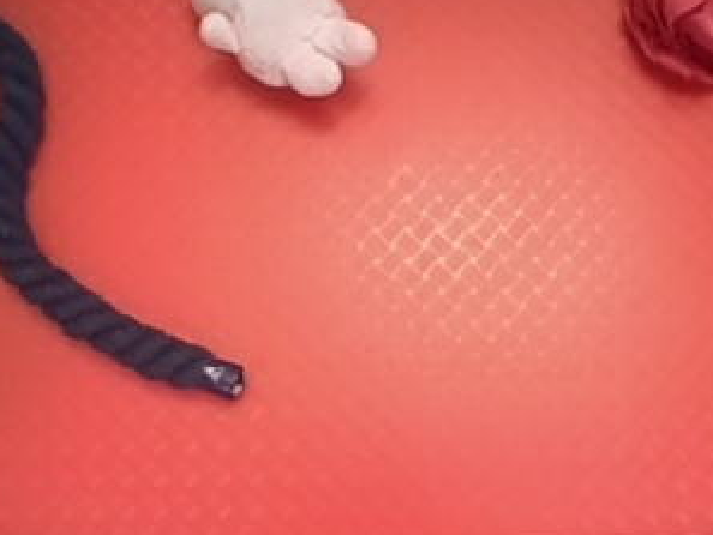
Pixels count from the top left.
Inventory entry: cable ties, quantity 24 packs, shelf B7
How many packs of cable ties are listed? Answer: The entry lists 24 packs of cable ties.
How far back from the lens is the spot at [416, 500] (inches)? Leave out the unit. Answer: 11
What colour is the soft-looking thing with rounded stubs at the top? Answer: It is white, with a slightly pinkish tint.
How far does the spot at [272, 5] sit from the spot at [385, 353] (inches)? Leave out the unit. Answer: 5
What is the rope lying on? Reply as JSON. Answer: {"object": "rope", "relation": "on", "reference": "red textured surface"}
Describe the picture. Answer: A dark twisted rope, a whitish soft-looking object with rounded stubs and a crumpled dark red item lie on a shiny red surface with a woven-looking texture.
